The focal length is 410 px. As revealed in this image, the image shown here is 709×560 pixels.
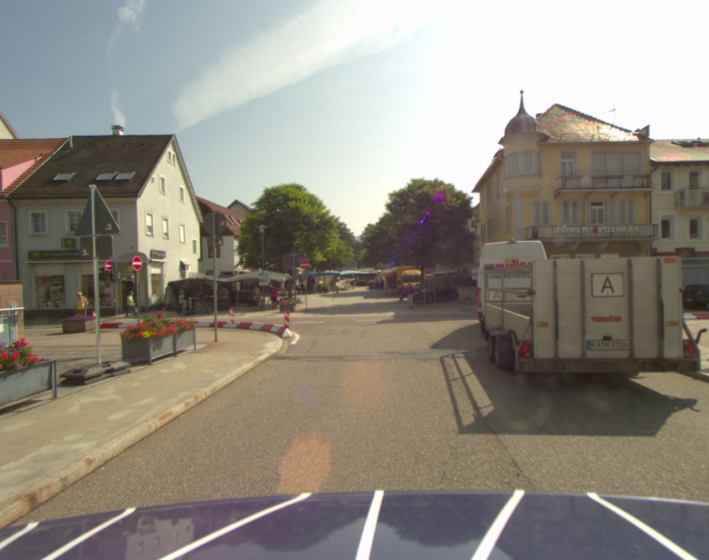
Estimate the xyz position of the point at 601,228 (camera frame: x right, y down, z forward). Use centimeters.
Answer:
(1515, -316, 2435)

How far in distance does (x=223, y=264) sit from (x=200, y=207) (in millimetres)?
6460

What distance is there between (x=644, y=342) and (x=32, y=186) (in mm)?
34498

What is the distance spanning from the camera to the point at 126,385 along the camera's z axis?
6821 mm

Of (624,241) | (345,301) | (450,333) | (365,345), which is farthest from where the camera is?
(345,301)

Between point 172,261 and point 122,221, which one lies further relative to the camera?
point 172,261

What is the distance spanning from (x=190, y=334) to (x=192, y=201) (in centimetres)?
3079

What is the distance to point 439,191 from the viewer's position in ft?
104

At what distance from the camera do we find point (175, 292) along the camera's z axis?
31.1 m

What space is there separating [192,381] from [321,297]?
3435 cm

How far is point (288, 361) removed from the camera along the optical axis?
9027 millimetres

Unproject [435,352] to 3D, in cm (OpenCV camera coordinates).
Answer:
(194, 171, 966)

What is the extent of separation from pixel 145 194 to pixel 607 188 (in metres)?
29.8

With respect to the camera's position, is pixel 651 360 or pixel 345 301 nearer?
pixel 651 360

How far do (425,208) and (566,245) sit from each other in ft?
35.1

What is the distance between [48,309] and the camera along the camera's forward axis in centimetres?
2768

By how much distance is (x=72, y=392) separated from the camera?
6.23 m

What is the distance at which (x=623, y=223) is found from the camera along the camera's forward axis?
2584 cm

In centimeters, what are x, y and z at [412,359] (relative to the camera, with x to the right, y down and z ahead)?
(128, 171, 879)

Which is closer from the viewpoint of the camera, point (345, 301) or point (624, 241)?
point (624, 241)

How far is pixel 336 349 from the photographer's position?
34.7ft

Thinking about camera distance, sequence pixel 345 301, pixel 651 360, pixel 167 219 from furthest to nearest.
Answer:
pixel 345 301 > pixel 167 219 > pixel 651 360

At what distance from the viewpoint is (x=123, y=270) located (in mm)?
27687
